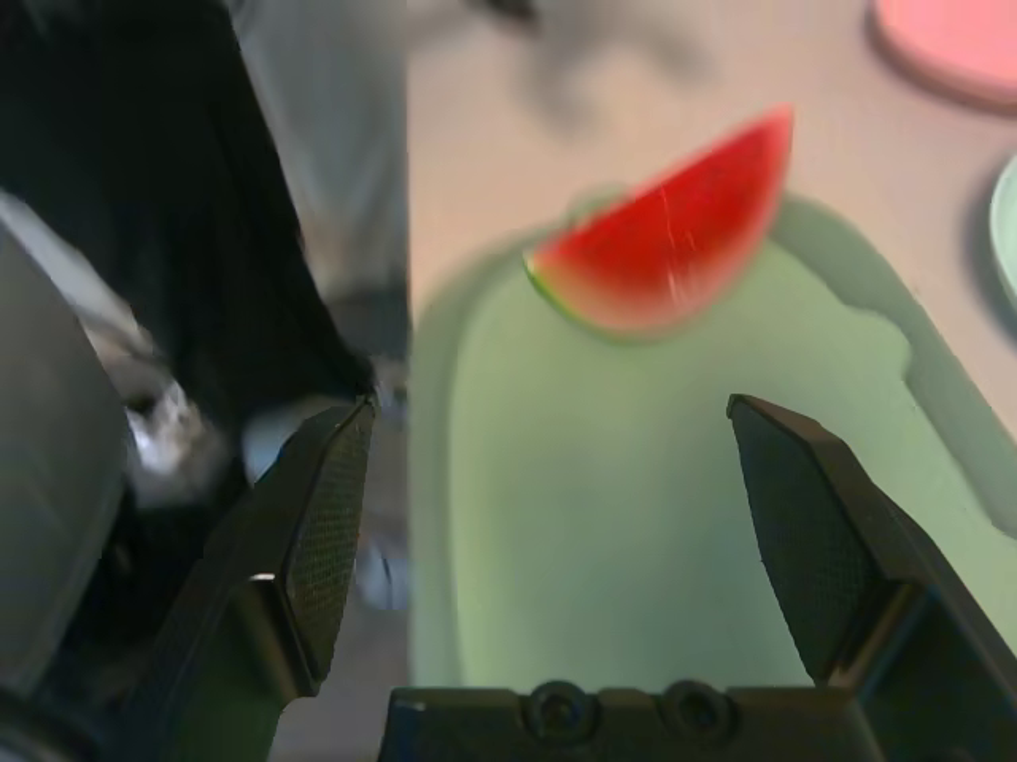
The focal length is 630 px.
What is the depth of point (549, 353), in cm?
28.1
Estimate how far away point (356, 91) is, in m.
0.98
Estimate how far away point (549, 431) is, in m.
0.26
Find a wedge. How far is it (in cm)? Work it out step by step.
Pixel: (674, 227)
Endpoints: (566, 308), (784, 180)
Span in pixels = √((784 - 566)² + (308 - 180)²) = 253 px
True span ≈ 10.8 cm
Distance from the camera = focal length × true span / span in pixels = 630 × 10.8 / 253 = 26.9 cm
